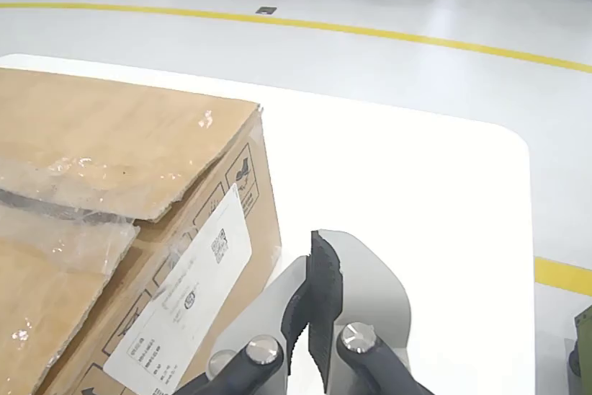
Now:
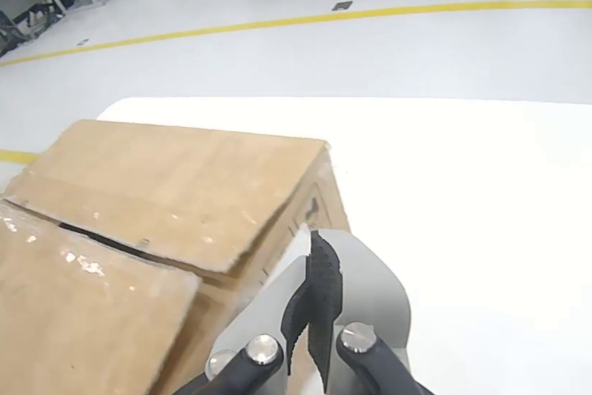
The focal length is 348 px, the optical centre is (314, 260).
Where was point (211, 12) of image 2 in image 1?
out of view
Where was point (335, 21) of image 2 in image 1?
[258, 23]
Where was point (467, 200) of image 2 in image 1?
[346, 183]
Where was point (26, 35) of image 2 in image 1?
out of view
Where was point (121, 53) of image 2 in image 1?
[18, 16]
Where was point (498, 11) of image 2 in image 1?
[407, 42]
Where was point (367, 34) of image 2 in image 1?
[288, 41]
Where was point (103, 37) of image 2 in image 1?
out of view
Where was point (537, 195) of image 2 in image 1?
[405, 184]
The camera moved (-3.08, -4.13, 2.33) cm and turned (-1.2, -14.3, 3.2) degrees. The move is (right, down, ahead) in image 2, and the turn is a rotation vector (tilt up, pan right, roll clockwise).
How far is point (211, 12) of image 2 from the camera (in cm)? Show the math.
Match in image 1: out of view, so can't triangulate
Estimated depth ≈ 272.1 cm
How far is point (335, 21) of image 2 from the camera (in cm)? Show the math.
Match in image 1: (258, 23)
Lens distortion: too large to triangulate
Estimated depth ≈ 205.5 cm
